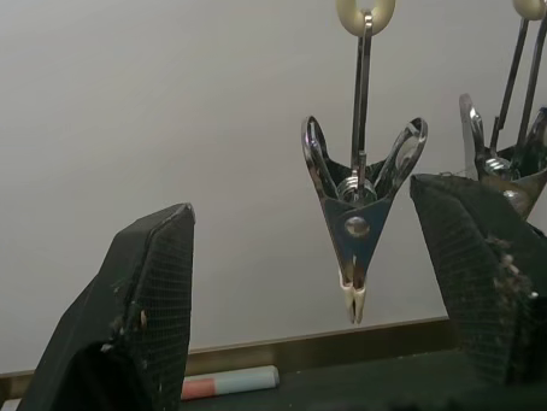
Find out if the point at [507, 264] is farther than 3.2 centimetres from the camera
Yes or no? Yes
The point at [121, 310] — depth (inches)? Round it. ~3 inches
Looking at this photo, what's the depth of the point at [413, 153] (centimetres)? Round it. ~14 centimetres
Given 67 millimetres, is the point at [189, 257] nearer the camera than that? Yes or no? No
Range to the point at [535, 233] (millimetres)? ~72 millimetres
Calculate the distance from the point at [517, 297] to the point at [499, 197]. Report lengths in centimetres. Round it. ~2 centimetres
